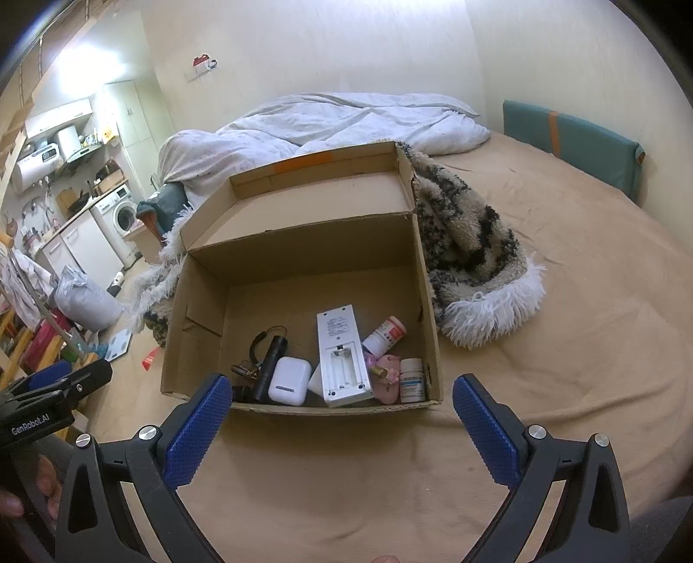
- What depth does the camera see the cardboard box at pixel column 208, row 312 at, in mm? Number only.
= 331
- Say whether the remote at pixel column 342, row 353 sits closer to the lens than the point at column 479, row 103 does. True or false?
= true
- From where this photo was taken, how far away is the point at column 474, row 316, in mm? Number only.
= 267
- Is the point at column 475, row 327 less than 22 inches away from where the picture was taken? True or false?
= true
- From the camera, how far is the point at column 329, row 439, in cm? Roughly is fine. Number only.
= 25
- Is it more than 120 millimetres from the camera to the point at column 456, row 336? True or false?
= true
